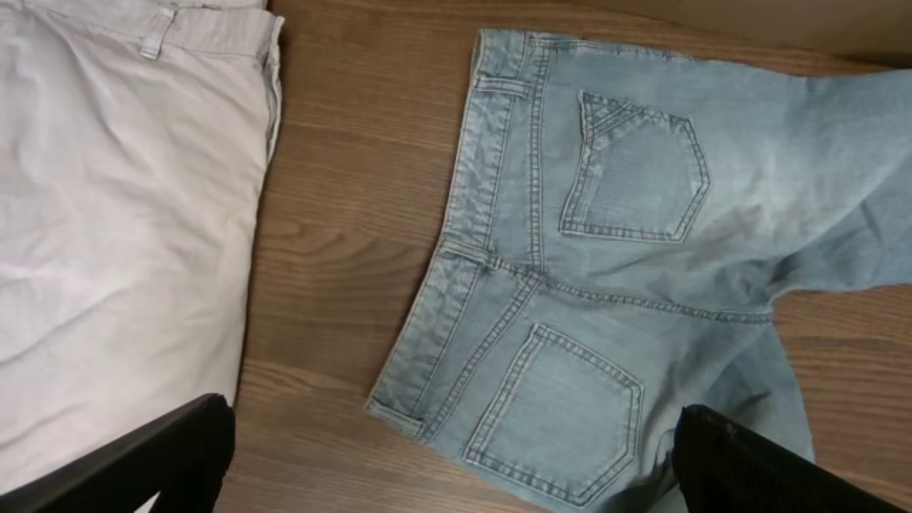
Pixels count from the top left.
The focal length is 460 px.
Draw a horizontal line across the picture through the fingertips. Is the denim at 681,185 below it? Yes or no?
No.
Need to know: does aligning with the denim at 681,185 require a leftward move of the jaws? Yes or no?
No.
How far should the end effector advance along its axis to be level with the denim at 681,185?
Roughly 33.8 cm ahead of the tips.
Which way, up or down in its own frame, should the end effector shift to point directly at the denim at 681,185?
It's down.
